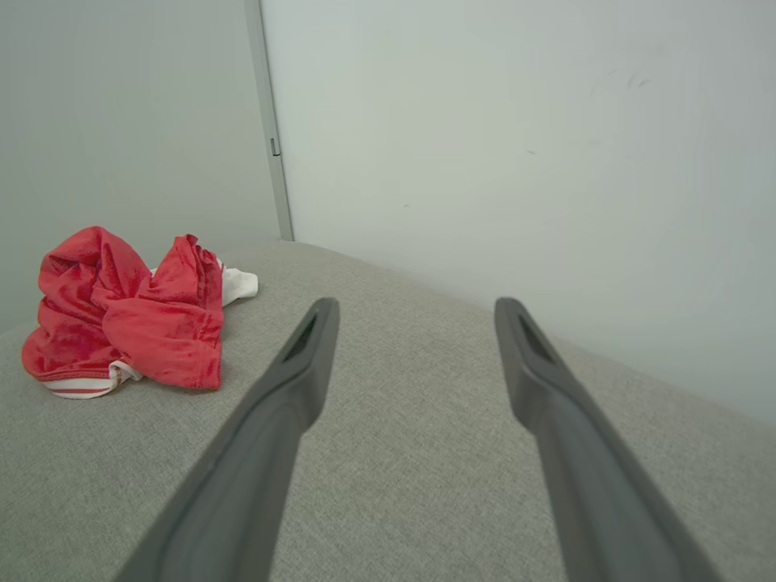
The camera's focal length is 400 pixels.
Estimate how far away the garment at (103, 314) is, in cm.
35.2
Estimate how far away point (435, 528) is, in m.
0.231
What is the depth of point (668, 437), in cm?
30.2
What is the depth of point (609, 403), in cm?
33.3
